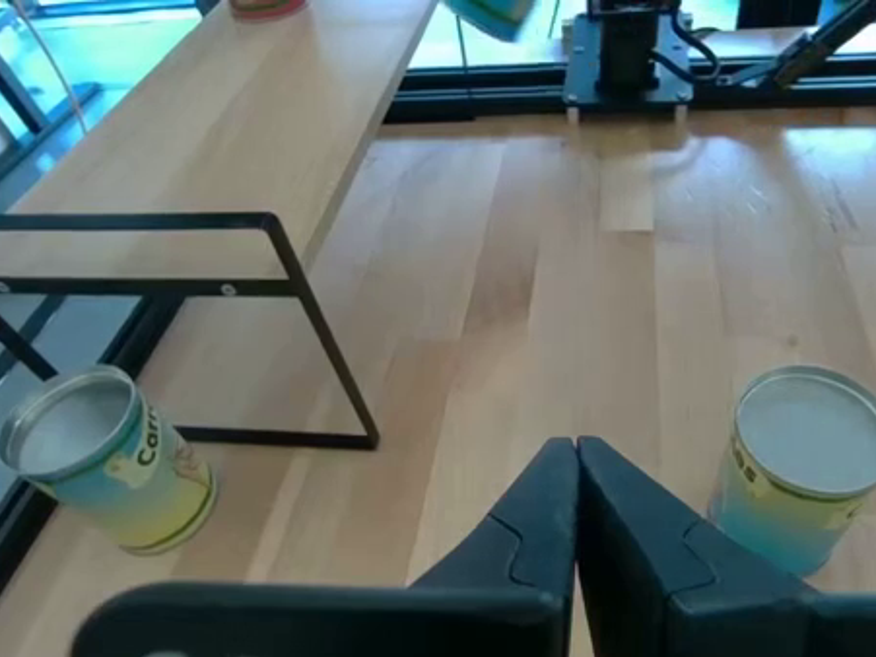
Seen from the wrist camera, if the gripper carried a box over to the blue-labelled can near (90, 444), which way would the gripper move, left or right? left
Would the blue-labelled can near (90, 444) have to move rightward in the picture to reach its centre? yes
